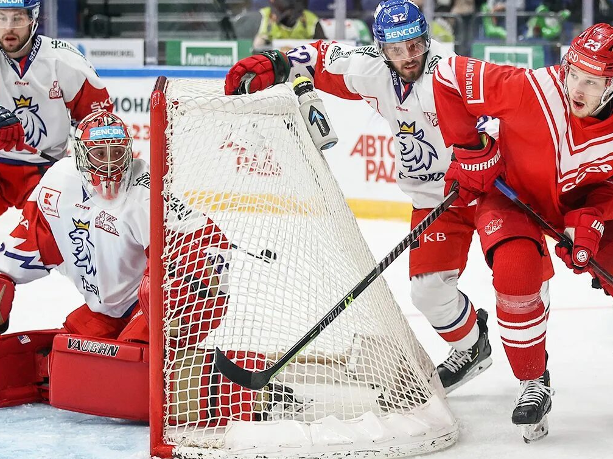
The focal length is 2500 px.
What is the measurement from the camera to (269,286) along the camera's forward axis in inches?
295

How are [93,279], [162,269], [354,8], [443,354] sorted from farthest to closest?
1. [354,8]
2. [443,354]
3. [93,279]
4. [162,269]

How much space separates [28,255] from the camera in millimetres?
7325

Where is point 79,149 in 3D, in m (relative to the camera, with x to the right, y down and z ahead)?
(-0.63, -0.22, 6.97)

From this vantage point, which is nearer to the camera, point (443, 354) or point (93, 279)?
point (93, 279)

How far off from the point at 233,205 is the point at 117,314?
0.68 meters

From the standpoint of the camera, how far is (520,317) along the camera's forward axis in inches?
255

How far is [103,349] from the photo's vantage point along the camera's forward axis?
6.68 metres

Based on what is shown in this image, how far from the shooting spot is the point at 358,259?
23.2 feet

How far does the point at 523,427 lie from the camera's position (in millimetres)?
6718

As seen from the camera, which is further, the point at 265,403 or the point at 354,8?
the point at 354,8

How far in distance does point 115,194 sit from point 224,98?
0.80 meters

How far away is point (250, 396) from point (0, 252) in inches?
45.2

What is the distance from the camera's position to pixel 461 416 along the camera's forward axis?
7222 millimetres

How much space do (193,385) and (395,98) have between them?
128 cm

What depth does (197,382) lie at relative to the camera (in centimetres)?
659

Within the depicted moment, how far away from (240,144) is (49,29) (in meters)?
9.35

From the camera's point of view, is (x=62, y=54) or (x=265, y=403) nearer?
(x=265, y=403)

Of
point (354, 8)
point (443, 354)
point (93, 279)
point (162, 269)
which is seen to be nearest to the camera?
point (162, 269)

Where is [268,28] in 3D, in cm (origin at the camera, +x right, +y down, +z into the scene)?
(-24, -127, 1586)

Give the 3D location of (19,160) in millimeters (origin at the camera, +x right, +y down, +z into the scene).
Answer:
(-973, -234, 8513)

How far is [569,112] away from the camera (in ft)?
21.5

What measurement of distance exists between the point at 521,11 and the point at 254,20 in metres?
1.96
